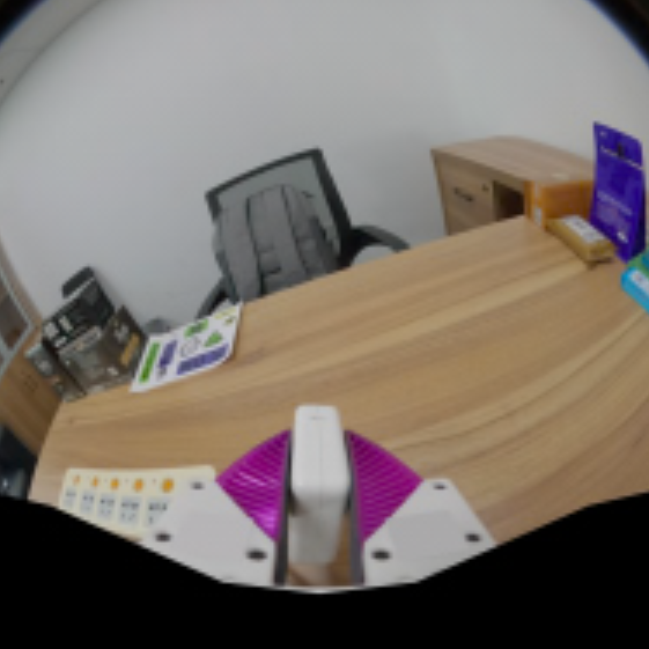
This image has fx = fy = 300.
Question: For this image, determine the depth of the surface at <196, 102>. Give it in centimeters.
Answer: 102.6 centimeters

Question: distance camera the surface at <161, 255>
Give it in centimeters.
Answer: 143.9 centimeters

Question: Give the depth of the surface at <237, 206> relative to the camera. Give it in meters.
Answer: 0.804 meters

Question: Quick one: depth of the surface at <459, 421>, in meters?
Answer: 0.220 meters

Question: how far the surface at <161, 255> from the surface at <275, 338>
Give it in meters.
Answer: 1.391 meters

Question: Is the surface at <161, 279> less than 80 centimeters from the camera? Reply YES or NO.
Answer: NO

